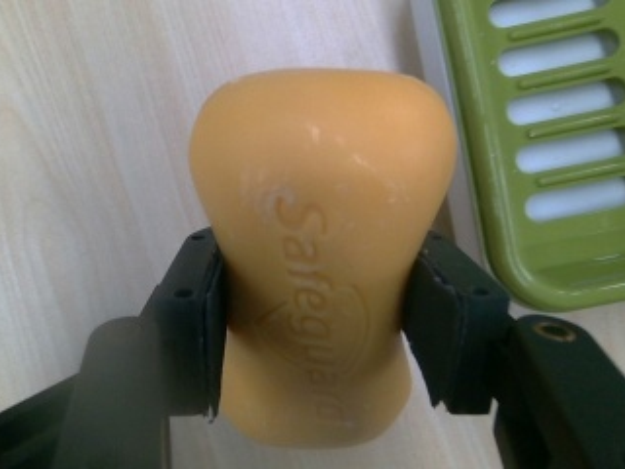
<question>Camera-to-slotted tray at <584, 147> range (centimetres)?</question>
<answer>Looks like 15.9 cm.</answer>
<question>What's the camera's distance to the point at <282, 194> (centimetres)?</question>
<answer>The camera is 6.9 cm from the point at <282, 194>.</answer>
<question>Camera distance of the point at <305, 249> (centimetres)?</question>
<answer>Maybe 7.3 cm.</answer>
